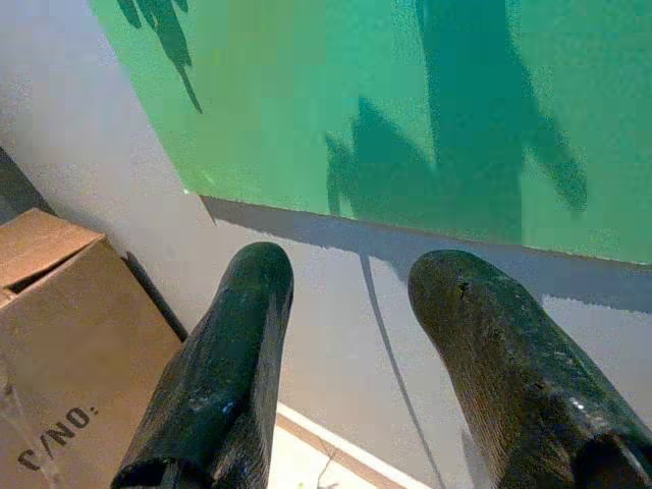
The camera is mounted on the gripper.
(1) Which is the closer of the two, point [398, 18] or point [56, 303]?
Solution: Point [398, 18].
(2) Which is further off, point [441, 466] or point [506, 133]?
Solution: Point [441, 466].
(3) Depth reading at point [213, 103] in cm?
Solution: 29.4 centimetres.
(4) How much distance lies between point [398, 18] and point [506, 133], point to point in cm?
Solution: 6.9 centimetres.
